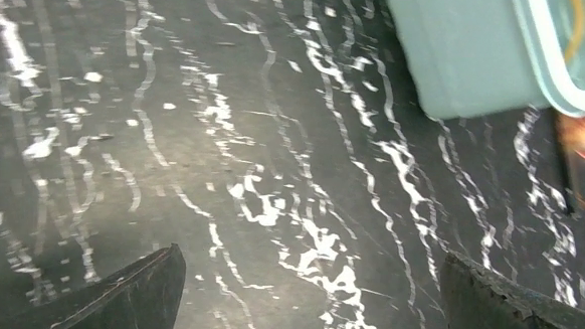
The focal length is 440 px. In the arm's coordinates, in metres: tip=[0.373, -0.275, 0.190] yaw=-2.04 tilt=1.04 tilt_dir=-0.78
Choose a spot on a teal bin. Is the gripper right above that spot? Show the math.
Teal bin: pixel (481, 11)
Going straight down, the gripper lands at: (198, 250)
Offset right in the picture ~ 0.155 m
Offset up in the picture ~ 0.156 m
Picture right, in the arm's axes = (cos(yaw), sin(yaw)) = (cos(-2.04), sin(-2.04)) = (-0.452, -0.892)
Picture up, in the arm's axes = (-sin(yaw), cos(yaw)) = (0.892, -0.452)
Move = offset right * picture right + offset up * picture up = 0.155 * (-0.452, -0.892) + 0.156 * (0.892, -0.452) = (0.069, -0.209) m
Goal = tip + move = (0.373, -0.275) + (0.069, -0.209) = (0.442, -0.484) m
Distance to move = sqrt(0.069**2 + (-0.209)**2) = 0.220 m
Lined up (within 0.02 m)? 0.220 >= 0.02, so no
